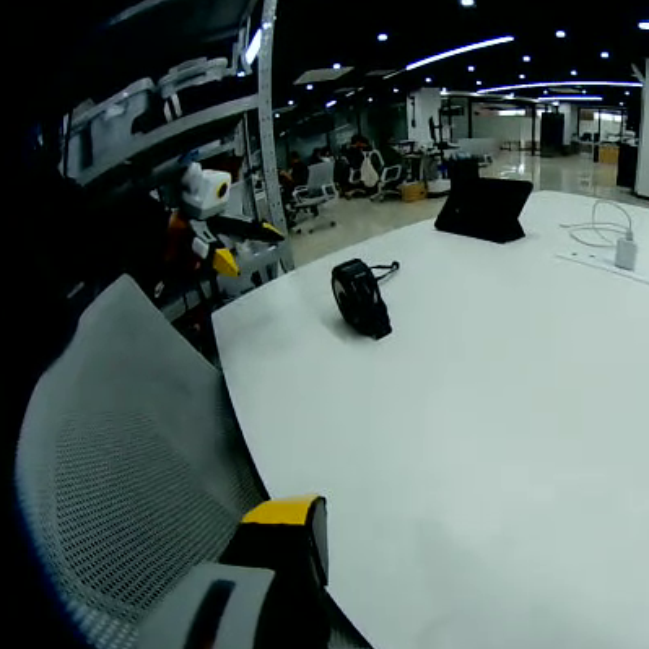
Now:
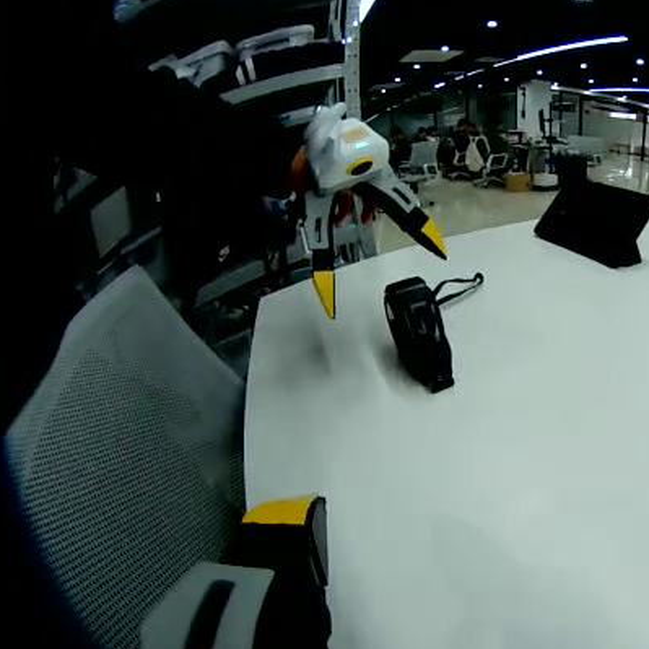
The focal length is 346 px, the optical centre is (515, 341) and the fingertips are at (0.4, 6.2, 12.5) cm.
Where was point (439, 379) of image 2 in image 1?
[381, 327]
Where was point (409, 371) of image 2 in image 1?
[357, 330]
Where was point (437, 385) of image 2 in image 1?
[379, 333]
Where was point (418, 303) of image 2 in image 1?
[360, 273]
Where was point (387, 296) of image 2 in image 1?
[335, 275]
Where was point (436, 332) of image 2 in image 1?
[375, 296]
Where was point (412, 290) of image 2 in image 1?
[353, 267]
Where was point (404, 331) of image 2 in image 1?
[351, 298]
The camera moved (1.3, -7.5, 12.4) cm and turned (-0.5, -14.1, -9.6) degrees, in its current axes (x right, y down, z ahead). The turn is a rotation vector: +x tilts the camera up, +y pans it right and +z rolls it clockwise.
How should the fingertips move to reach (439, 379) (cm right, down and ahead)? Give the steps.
Match in image 1: (381, 327)
Lens distortion: small
Without the rotation = (381, 327) rotated by (0.5, 14.1, 9.6) degrees = (476, 311)
Disparity in y = 311 - 379 = -68 px
Pixels from centre = 311 - 341 = -30 px
Depth = (focal length * move down - pixels from centre * move ahead) / disparity = (346 * (-7.5) - (-30) * 12.4) / (-68) = (-2595 - (-372)) / (-68) = -2223 / (-68) = 32.7 cm
Right of the camera = (x - centre x) * depth / focal length = (439 - 515) * 32.7 / 346 = -7.2 cm
Down from the camera = (y - centre y) * depth / focal length = (379 - 341) * 32.7 / 346 = 3.6 cm
Offset = (right, down, depth) - fingertips = (-7.2, 3.6, 32.7) - (0.4, 6.2, 12.5) = (-7.6, -2.6, 20.2) cm
Between the fingers? no
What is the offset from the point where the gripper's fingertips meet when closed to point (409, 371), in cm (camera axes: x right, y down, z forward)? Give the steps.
Match in image 1: (357, 330)
Lens distortion: too large to triangulate
Estimated depth ~ 33.3 cm
Right of the camera ~ -10.6 cm
Down from the camera ~ 3.0 cm
Offset = (right, down, depth) - fingertips = (-10.6, 3.0, 33.3) - (0.4, 6.2, 12.5) = (-11.0, -3.2, 20.8) cm
Between the fingers? no
